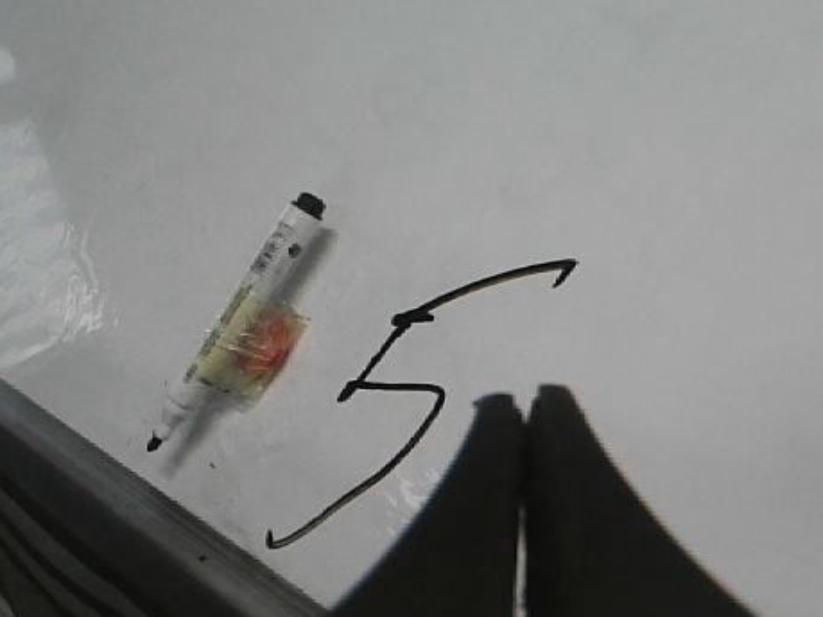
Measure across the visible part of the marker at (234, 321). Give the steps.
Actual span ≈ 13.4 cm
Edge pixels: (149, 451), (317, 198)
Span in pixels = √((317 - 149)² + (451 - 198)²) = 304 px
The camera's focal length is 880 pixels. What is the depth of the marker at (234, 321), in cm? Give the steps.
Distance = focal length · actual span / span in pixels = 880 · 13.4 / 304 = 38.8 cm
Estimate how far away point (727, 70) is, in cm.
33.5
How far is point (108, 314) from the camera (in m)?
0.47
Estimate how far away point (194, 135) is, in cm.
49.7
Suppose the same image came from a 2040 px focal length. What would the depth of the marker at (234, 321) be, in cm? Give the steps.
Distance = focal length · actual span / span in pixels = 2040 · 13.4 / 304 = 89.9 cm
